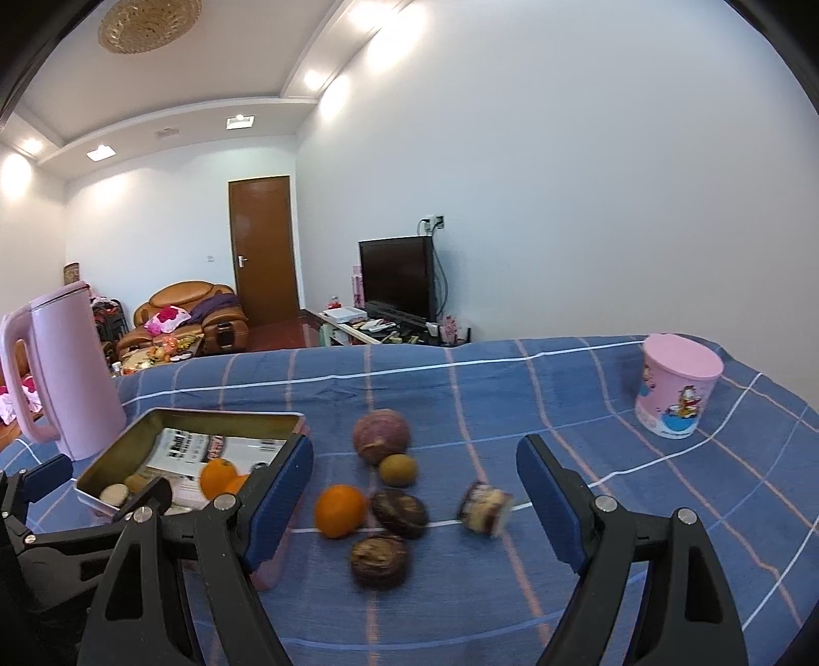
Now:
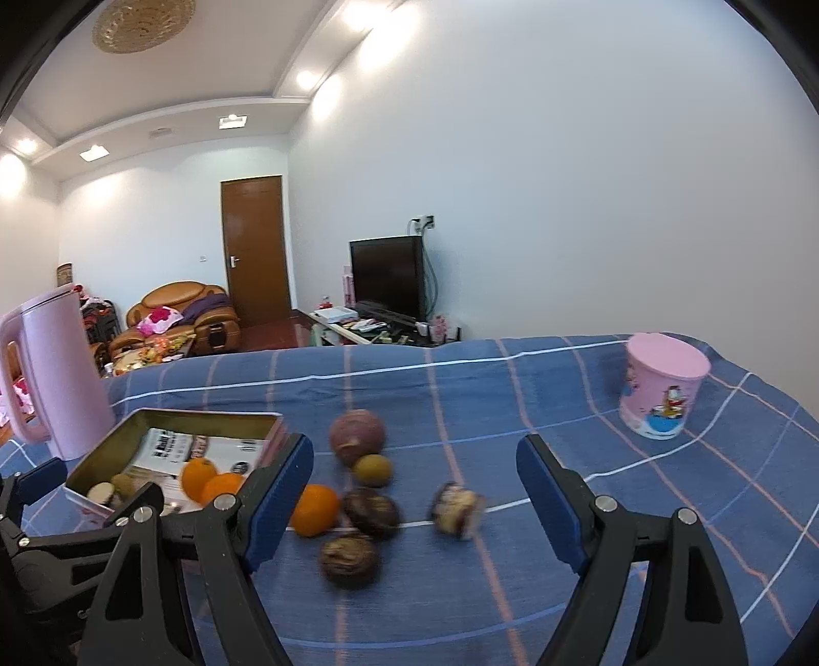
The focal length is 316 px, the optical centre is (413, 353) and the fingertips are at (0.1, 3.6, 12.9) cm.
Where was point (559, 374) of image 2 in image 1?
[578, 374]
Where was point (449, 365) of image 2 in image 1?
[469, 365]
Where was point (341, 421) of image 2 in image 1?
[364, 421]
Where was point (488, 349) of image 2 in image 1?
[508, 349]
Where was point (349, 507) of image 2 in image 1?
[377, 508]
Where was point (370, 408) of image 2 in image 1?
[393, 408]
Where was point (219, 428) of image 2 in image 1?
[236, 428]
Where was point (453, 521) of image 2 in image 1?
[482, 519]
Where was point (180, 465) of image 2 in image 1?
[197, 466]
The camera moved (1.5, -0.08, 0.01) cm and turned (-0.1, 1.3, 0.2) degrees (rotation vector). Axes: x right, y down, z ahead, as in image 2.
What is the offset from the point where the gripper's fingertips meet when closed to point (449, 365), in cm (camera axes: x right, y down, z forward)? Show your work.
Match in image 1: (469, 365)
Lens distortion: too large to triangulate
Depth ≈ 33.6 cm
Right of the camera = (x - centre x) * depth / focal length = (449 - 413) * 33.6 / 316 = 3.8 cm
Down from the camera = (y - centre y) * depth / focal length = (365 - 353) * 33.6 / 316 = 1.3 cm
From the fingertips = (right, down, depth) - fingertips = (3.8, 1.3, 33.6) - (0.1, 3.6, 12.9) = (3.7, -2.3, 20.7) cm
Would the fingertips close on that exact spot? no
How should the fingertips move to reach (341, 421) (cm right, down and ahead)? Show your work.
Match in image 1: (364, 421)
Lens distortion: too large to triangulate
Depth ≈ 25.2 cm
Right of the camera ≈ -6.0 cm
Down from the camera ≈ 5.7 cm
From the fingertips = (right, down, depth) - fingertips = (-6.0, 5.7, 25.2) - (0.1, 3.6, 12.9) = (-6.1, 2.1, 12.3) cm
Would the fingertips close on that exact spot? no
